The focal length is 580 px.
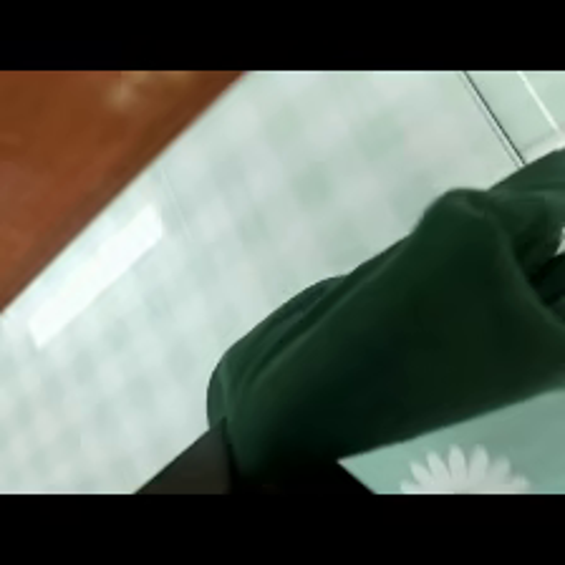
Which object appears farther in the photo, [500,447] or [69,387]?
[69,387]

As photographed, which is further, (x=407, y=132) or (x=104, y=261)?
(x=104, y=261)

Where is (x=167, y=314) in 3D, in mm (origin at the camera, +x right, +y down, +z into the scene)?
(-92, 0, 687)

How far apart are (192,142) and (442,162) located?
29.0 cm

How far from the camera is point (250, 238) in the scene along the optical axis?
621 millimetres

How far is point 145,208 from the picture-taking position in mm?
704

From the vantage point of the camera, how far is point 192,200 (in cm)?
66.4

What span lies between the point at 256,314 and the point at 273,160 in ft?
0.533

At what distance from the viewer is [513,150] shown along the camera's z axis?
1.544 ft

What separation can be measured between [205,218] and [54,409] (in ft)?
1.172

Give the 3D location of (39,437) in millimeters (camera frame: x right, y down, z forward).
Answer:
(-292, 175, 819)

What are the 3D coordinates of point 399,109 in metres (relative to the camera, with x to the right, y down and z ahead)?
(0.141, -0.187, 0.530)

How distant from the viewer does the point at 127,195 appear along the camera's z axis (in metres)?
0.719

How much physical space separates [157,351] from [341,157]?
31.2 centimetres

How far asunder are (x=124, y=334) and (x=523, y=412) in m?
0.459

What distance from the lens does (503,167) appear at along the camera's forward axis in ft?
1.560

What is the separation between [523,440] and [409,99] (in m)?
0.311

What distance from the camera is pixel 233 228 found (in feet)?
2.080

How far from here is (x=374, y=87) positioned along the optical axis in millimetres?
547

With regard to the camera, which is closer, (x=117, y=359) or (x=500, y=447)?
(x=500, y=447)

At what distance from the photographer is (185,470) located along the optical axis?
0.467 feet
